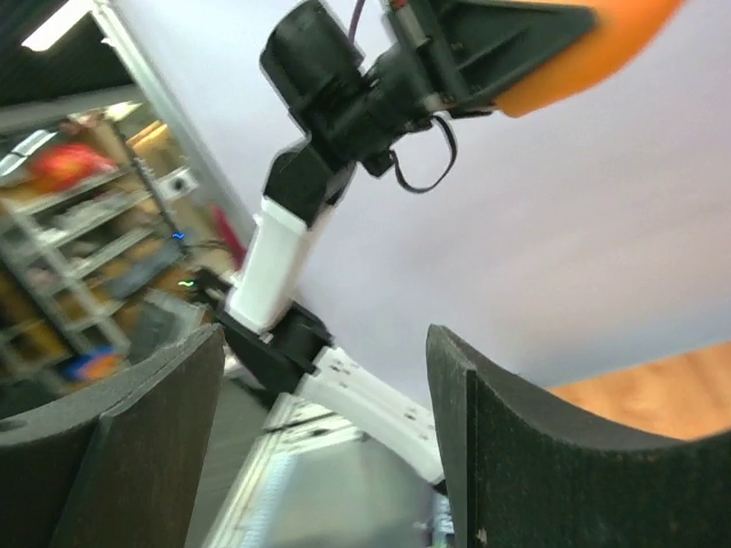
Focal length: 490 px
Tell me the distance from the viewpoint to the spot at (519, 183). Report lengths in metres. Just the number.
0.729
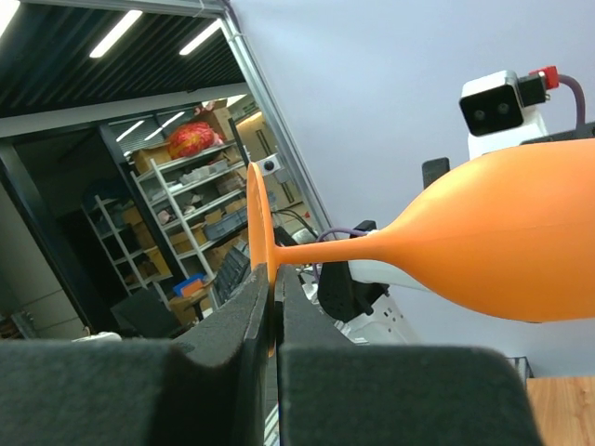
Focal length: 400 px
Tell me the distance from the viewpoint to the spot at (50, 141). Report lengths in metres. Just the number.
4.020
